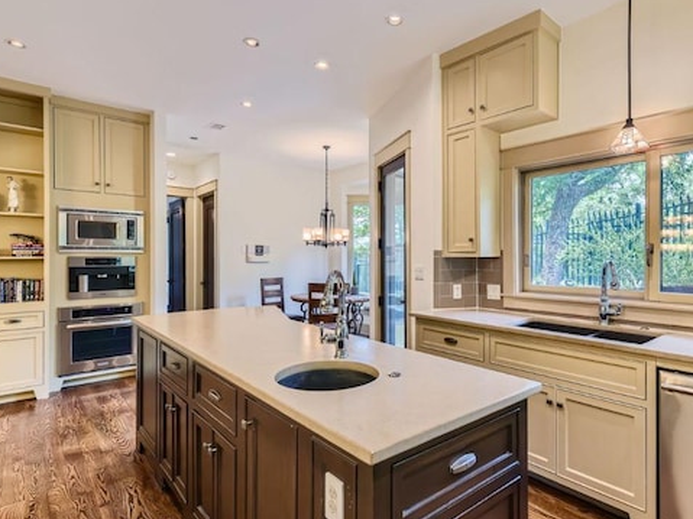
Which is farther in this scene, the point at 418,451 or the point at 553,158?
the point at 553,158

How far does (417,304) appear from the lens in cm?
335

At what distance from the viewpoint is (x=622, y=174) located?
2.57 m

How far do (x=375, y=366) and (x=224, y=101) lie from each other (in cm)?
358

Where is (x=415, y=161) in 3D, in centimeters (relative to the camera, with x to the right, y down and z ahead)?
(58, -82, 346)

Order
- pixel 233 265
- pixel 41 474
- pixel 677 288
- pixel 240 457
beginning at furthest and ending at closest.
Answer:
pixel 233 265, pixel 41 474, pixel 677 288, pixel 240 457

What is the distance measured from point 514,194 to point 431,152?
70 centimetres

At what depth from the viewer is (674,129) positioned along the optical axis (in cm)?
223

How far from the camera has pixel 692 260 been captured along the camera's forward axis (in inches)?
89.0

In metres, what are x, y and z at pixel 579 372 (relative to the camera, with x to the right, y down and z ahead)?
(1.21, 0.58, 2.12)

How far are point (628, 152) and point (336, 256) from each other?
5.38 meters

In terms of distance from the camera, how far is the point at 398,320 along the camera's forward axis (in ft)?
13.2

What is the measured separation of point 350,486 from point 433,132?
2755 mm

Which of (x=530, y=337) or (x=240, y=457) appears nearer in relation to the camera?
(x=240, y=457)

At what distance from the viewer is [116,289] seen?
15.1 ft

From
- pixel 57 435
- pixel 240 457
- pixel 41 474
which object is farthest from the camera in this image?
pixel 57 435

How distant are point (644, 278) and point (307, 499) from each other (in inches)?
92.1

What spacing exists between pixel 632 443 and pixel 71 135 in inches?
205

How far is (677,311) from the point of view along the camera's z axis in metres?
2.23

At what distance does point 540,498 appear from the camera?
7.47 ft

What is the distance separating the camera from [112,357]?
14.9ft

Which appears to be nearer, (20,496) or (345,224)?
(20,496)

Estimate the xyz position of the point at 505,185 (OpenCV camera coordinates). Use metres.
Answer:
(1.19, -0.55, 3.07)
